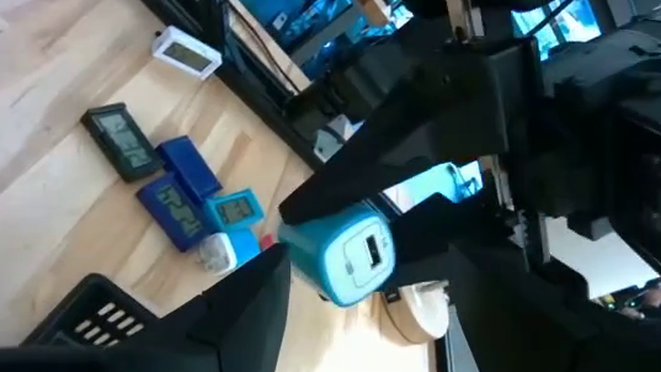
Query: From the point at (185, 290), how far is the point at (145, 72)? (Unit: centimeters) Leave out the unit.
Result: 22.0
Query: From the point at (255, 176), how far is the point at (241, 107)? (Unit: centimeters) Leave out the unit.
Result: 9.8
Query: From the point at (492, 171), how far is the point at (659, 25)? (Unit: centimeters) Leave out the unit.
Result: 8.2
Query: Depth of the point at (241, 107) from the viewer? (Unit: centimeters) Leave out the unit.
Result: 49.8
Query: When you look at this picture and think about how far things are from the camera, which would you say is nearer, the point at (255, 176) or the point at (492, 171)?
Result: point at (492, 171)
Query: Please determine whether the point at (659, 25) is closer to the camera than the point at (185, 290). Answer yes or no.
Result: Yes.
